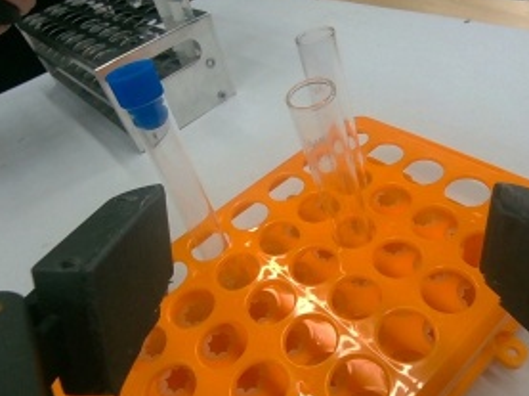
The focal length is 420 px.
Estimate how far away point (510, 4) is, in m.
0.430
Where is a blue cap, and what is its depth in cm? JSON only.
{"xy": [132, 81], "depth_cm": 13.3}
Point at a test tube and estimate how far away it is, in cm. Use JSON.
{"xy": [316, 111], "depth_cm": 11.8}
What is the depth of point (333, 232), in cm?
17.1
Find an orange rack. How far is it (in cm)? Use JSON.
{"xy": [321, 341], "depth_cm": 14.4}
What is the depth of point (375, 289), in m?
0.152
